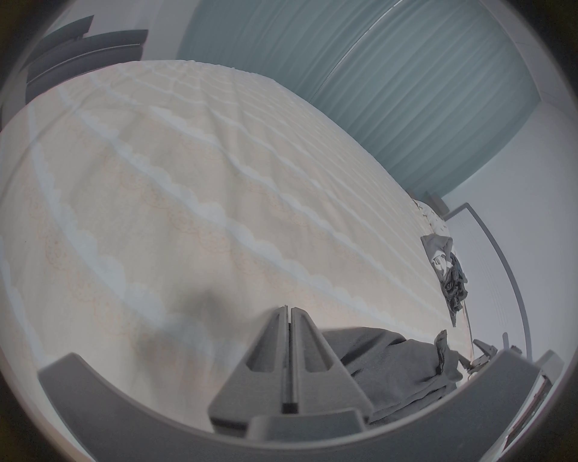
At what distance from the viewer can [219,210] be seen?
120 millimetres

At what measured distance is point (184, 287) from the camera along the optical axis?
0.080m

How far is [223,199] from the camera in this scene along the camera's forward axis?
128 millimetres

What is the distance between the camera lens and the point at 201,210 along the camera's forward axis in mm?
111

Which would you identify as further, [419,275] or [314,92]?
[314,92]

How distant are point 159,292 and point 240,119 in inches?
10.60

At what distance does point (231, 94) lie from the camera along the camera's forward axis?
27.7cm

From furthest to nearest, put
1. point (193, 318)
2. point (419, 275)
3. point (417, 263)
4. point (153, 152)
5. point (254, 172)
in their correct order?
1. point (417, 263)
2. point (419, 275)
3. point (254, 172)
4. point (153, 152)
5. point (193, 318)

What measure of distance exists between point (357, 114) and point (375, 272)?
1525 millimetres

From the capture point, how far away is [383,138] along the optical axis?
120.4cm

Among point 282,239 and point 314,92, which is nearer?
point 282,239

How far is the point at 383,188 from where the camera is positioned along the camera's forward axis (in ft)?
1.866

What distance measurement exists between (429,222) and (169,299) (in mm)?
1501

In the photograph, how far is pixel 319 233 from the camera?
6.92 inches

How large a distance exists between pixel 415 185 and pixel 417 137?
0.542 meters

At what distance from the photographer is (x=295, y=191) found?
19.4 cm

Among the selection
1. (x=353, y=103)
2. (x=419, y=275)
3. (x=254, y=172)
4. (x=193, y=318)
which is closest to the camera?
(x=193, y=318)

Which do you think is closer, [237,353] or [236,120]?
[237,353]

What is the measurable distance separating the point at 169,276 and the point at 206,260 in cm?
2.6

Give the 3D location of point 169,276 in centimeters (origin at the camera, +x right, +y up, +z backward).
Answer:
(-7.0, -2.7, -7.8)

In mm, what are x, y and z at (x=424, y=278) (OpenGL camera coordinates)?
(380, -134, -337)

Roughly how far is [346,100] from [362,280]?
5.105ft

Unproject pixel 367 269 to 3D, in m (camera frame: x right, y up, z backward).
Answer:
(0.109, -0.052, -0.196)
